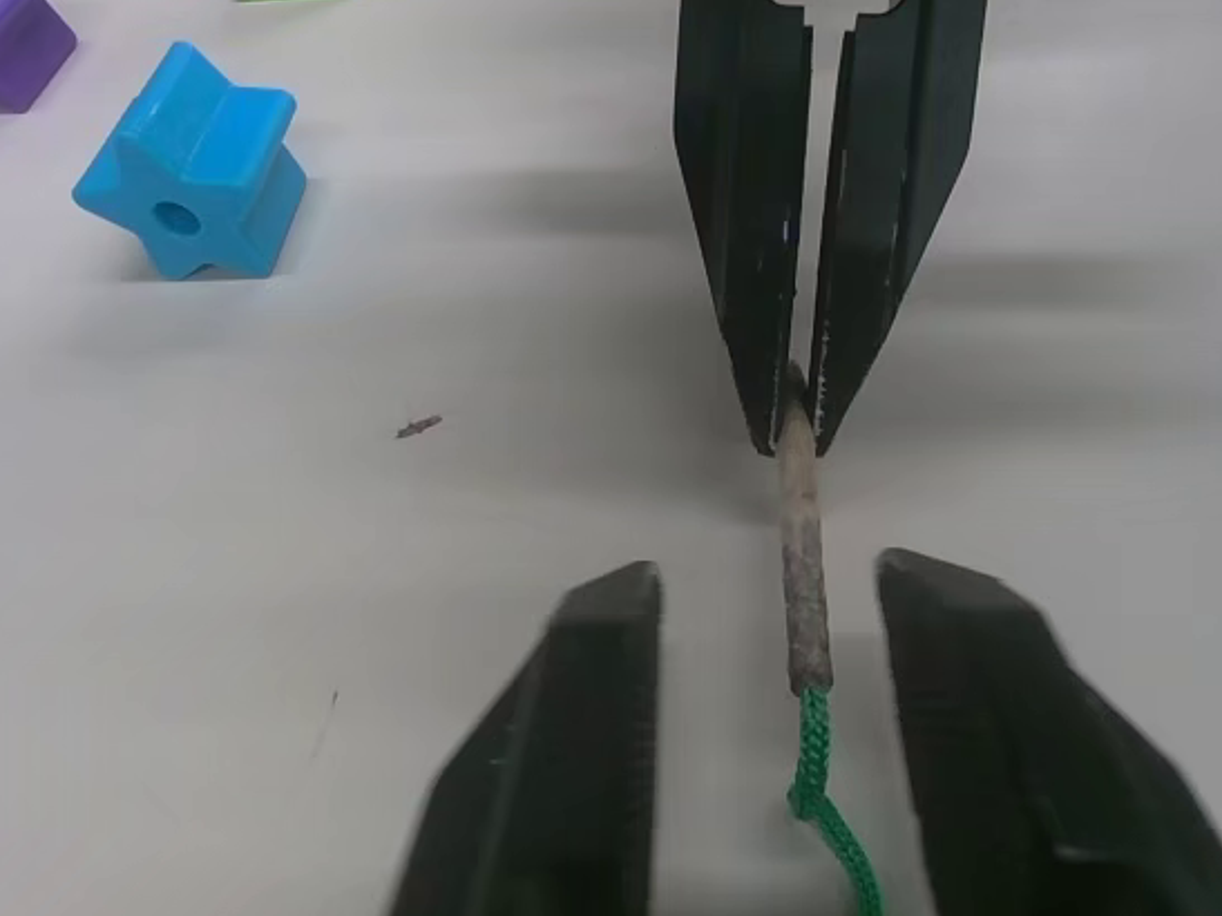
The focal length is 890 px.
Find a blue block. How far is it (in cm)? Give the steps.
Pixel: (191, 188)
Edge pixels: (151, 261), (268, 87)
Size in the image = sqrt((268 - 151)^2 + (261 - 87)^2) = 210 px
True size: about 3.9 cm
Depth = focal length * true size / size in the image = 890 * 3.9 / 210 = 16.5 cm
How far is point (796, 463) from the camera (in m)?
0.12
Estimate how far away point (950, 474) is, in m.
0.13
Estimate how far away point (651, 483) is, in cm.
13.2
